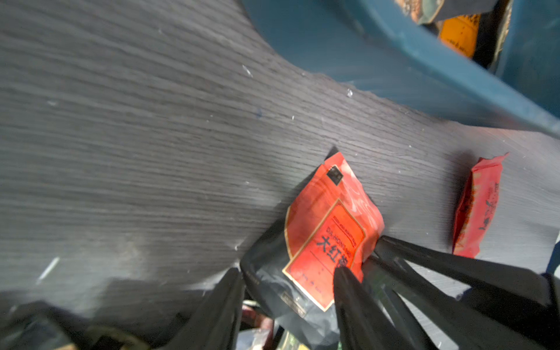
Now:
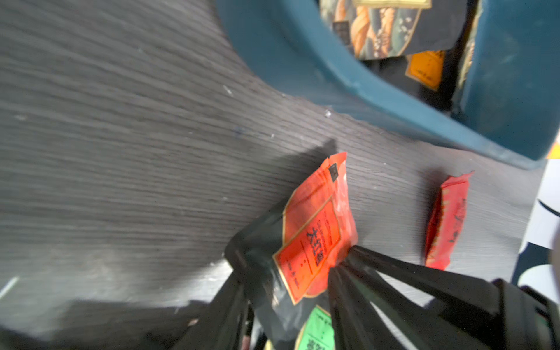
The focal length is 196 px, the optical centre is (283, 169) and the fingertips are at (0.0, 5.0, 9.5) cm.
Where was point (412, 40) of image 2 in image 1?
[445, 4]
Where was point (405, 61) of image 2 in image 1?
[435, 28]
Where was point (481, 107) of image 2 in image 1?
[518, 80]
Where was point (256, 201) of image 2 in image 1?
[277, 186]
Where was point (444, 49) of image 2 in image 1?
[480, 14]
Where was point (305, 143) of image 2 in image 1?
[327, 125]
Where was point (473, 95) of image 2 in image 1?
[510, 67]
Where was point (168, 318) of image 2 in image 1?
[196, 300]
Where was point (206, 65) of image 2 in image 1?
[224, 44]
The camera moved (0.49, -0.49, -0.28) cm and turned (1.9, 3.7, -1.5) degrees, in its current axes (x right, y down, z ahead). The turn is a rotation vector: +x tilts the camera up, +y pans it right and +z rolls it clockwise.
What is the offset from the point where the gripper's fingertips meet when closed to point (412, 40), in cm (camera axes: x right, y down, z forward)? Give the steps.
Match in image 1: (445, 4)
Lens distortion: small
Without the rotation = (445, 4) rotated by (-1.9, -3.7, 1.5) degrees = (425, 26)
Shift in y = 26 - 40 = -14 px
Pixels from centre = 26 - 169 = -143 px
Depth = (focal length × move down - pixels from centre × move ahead) / shift = (196 × (-0.49) - (-143) × (-0.28)) / (-14) = (-96.04 - 40.04) / (-14) = -136.08 / (-14) = 9.7 cm
Right of the camera ≈ 6.4 cm
Down from the camera ≈ -6.0 cm
From the fingertips = (right, down, depth) - fingertips = (6.4, -6.0, 9.7) - (0.0, 5.0, 9.5) = (6.4, -11.0, 0.2) cm
Would closing now pinch that exact spot? no
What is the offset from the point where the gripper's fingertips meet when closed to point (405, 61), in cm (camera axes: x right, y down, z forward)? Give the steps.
Match in image 1: (435, 28)
Lens distortion: small, but non-square pixels can throw off triangulation
Estimated depth ≈ 11.2 cm
Right of the camera ≈ 7.0 cm
Down from the camera ≈ -5.8 cm
From the fingertips = (right, down, depth) - fingertips = (7.0, -5.8, 11.2) - (0.0, 5.0, 9.5) = (7.0, -10.8, 1.7) cm
Would closing now pinch that exact spot? no
